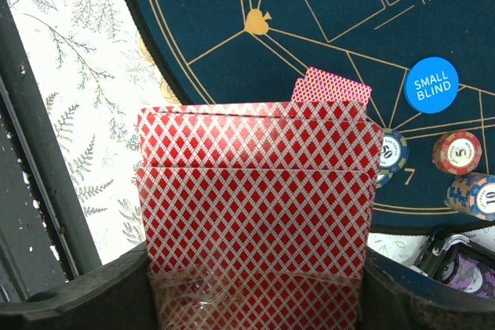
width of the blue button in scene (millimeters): 50
